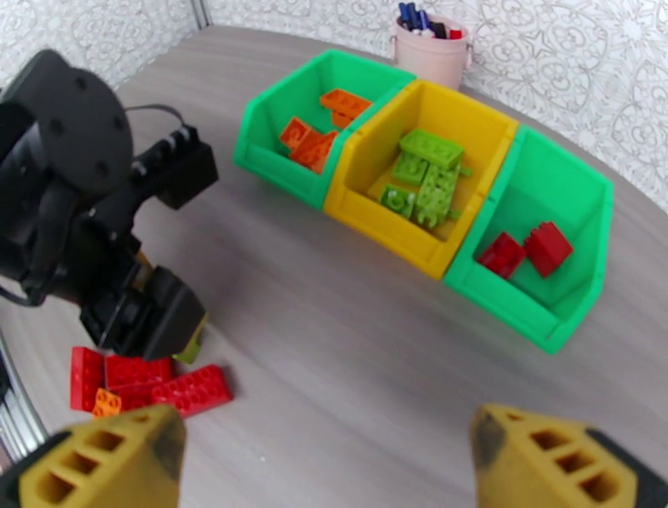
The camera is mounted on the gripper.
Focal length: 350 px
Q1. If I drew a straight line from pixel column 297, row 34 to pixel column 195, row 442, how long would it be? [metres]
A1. Looks like 0.686 m.

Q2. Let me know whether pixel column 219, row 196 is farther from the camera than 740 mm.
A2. No.

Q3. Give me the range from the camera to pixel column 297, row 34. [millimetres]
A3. I'd say 583 mm.

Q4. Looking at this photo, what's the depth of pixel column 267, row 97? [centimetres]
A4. 32.8 cm.

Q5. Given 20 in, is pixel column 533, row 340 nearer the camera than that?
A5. Yes.

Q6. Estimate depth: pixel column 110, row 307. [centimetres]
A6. It's about 17.3 cm away.

